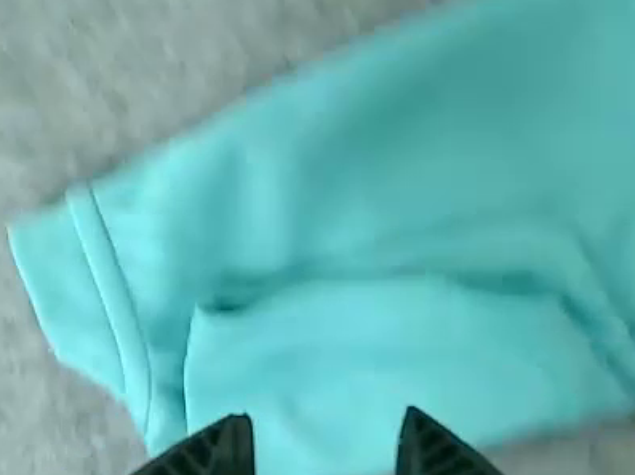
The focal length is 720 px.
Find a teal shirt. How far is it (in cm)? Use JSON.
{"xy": [426, 253], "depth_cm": 21.8}
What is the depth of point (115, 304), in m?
0.20
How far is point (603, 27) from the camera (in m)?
0.21
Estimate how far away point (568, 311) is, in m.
0.21
